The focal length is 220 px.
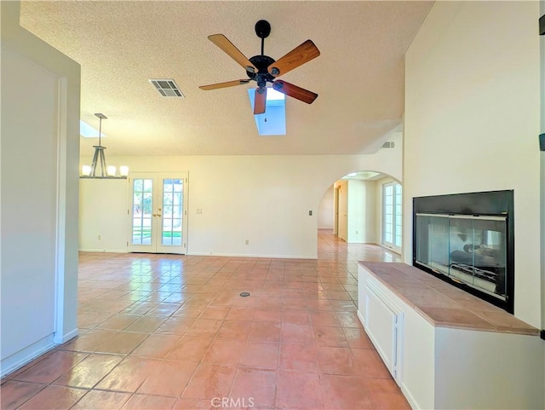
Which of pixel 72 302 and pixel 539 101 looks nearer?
pixel 539 101

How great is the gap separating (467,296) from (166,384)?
2.15 m

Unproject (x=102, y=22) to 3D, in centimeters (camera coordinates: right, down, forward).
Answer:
(-177, -190, 232)

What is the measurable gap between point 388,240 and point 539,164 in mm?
6878

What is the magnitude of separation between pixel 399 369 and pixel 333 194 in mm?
11007

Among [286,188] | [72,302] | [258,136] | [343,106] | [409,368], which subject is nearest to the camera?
[409,368]

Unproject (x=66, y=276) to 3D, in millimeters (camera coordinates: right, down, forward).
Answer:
(-1899, 661, 2049)

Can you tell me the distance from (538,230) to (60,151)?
337 cm

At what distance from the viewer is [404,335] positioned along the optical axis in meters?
1.46

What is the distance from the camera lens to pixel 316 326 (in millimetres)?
2371

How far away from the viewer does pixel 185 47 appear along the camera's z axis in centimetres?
262

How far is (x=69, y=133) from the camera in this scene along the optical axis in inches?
80.1

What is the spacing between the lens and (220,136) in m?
4.85

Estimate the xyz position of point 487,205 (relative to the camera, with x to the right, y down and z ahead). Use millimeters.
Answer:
(1347, 0, 1390)

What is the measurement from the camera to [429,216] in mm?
2066

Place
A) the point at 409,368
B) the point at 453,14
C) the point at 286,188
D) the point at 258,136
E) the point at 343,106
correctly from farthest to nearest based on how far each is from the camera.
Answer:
1. the point at 286,188
2. the point at 258,136
3. the point at 343,106
4. the point at 453,14
5. the point at 409,368

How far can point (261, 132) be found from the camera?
15.5 ft

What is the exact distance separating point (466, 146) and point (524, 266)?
0.83 m

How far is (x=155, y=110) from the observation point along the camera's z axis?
4.00 meters

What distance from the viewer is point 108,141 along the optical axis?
5.25 metres

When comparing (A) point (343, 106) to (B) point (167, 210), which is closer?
(A) point (343, 106)

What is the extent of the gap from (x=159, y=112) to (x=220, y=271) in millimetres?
3211

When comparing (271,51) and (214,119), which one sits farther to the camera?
(214,119)
